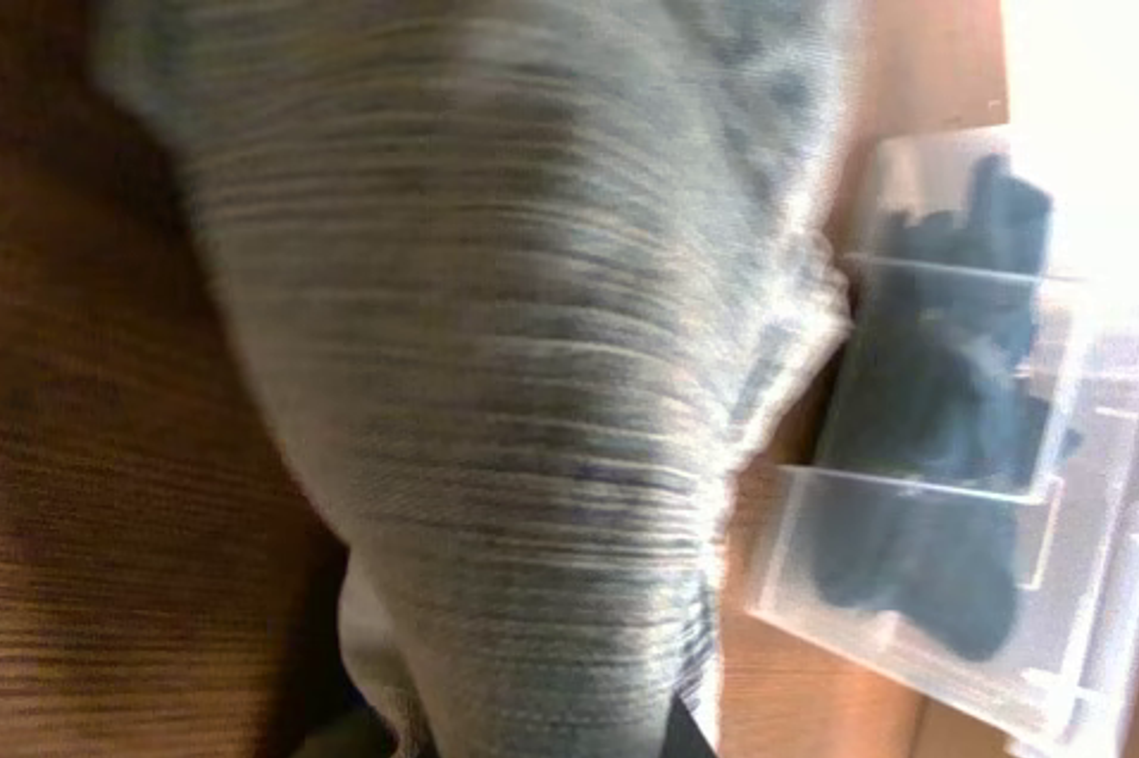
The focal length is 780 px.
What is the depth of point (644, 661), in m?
0.07
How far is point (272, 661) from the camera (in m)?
0.14
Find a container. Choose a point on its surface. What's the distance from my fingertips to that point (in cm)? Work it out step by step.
Where the fingertips would meet: at (565, 703), depth ≈ 9.5 cm
Container: at (966, 539), depth ≈ 30.6 cm
Forward = object depth − fingertip depth = 30.6 − 9.5 = 21.1 cm
Right of the fingertips ≈ 15.7 cm
Down from the fingertips ≈ 1.0 cm
Straight-line distance = √(forward² + right² + down²) = √(21.1² + 15.7² + 1.0²) = 26.3 cm
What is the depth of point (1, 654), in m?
0.10
